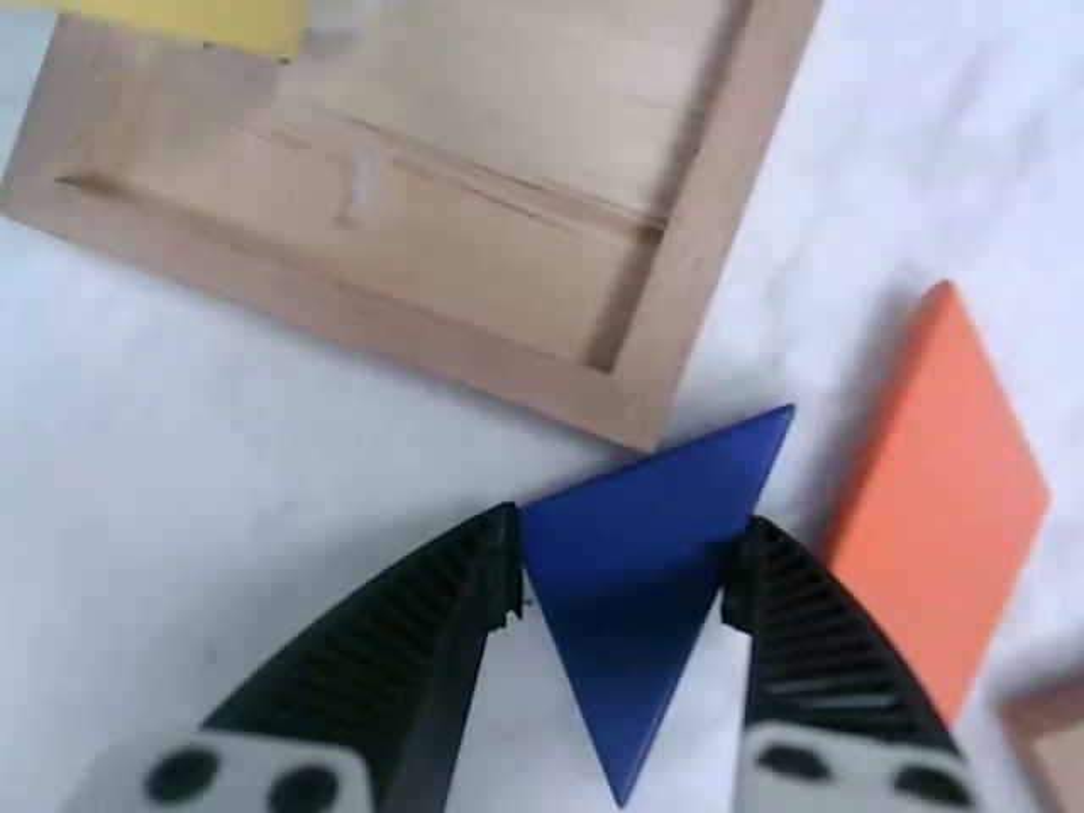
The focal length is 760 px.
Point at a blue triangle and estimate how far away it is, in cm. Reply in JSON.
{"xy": [652, 585], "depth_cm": 11.4}
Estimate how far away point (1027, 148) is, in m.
0.112
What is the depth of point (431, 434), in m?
0.123
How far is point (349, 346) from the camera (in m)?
0.122
